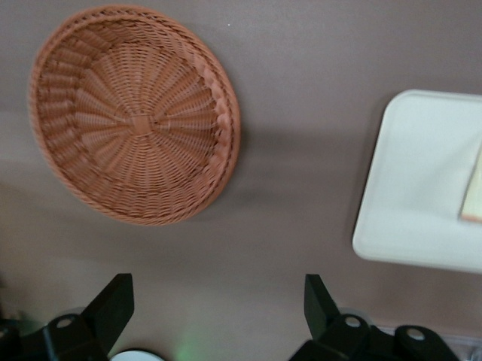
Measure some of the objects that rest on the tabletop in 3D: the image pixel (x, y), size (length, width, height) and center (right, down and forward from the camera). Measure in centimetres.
1. brown wicker basket: [137, 116]; [28.2, 28.1, 5.5]; [-14.3, -8.0, 42.1] cm

